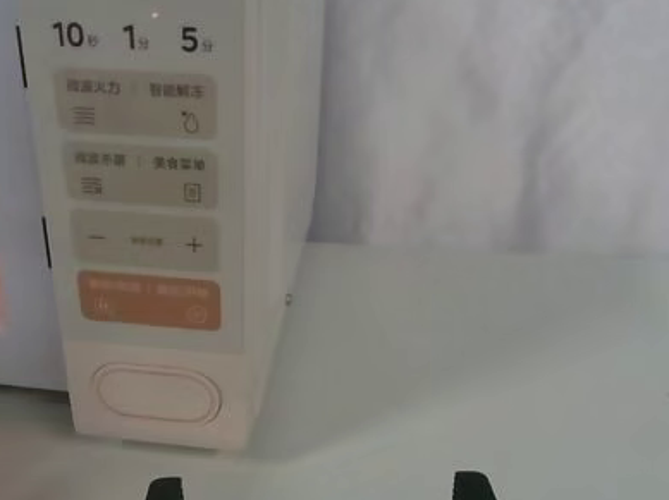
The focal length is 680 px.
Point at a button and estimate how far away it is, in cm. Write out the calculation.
Position in the image: (153, 396)
Opposite edges: (94, 388), (223, 398)
Apparent span = √((223 − 94)² + (398 − 388)²) = 129 px
True span ≈ 5.7 cm
Distance from the camera = focal length × true span ÷ apparent span = 680 × 5.7 ÷ 129 = 30.0 cm
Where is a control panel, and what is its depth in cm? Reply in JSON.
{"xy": [136, 164], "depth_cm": 24.7}
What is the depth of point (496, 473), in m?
0.32
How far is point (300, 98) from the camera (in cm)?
38.1
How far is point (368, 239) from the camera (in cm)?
62.0
